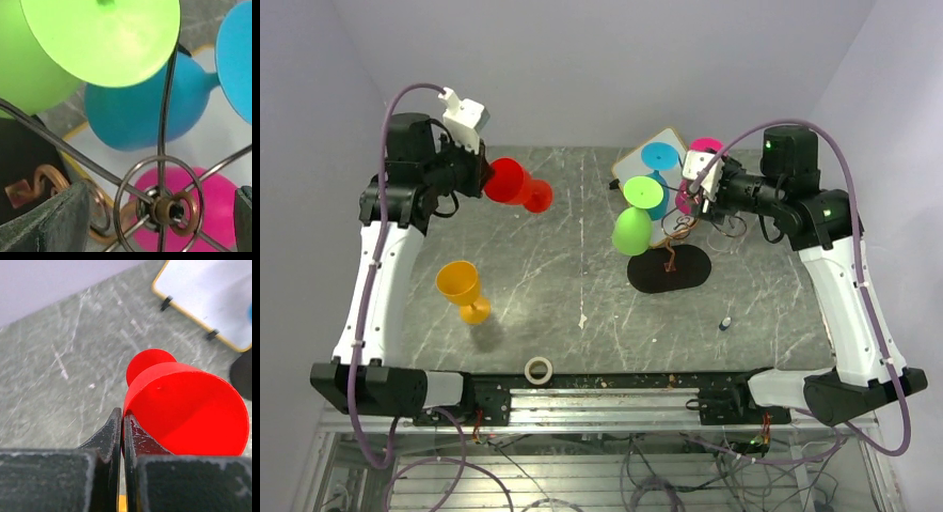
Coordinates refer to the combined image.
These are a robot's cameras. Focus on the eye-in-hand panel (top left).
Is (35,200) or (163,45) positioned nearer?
(163,45)

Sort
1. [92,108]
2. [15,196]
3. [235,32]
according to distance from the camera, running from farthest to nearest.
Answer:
[15,196] → [92,108] → [235,32]

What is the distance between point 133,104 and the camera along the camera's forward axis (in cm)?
29.5

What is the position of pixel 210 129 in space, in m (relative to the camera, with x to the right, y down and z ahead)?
(0.115, 0.005, 0.531)

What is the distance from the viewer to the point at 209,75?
26.7 centimetres

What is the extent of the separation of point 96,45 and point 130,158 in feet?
1.081

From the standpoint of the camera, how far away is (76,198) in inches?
5.46

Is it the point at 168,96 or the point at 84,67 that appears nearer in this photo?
the point at 84,67

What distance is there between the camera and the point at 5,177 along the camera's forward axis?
18.46 inches

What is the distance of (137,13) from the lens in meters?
0.185

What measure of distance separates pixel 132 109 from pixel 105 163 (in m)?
0.200

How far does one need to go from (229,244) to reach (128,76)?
0.574ft

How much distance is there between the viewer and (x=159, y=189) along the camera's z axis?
208 mm

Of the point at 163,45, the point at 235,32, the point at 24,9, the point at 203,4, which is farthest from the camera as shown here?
the point at 203,4

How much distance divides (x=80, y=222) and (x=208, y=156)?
389 millimetres

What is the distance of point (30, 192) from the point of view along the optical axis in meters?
0.467

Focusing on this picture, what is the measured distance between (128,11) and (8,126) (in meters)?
0.327

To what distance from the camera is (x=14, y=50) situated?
0.766ft

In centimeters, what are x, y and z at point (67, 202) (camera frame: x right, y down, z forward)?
(-1.9, 2.5, 13.2)

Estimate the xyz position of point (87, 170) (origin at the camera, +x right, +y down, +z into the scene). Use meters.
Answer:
(-0.045, 0.052, 0.476)

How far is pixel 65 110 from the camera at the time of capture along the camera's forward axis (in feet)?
1.718

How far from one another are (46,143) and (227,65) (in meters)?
0.323

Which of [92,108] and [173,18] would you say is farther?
[92,108]
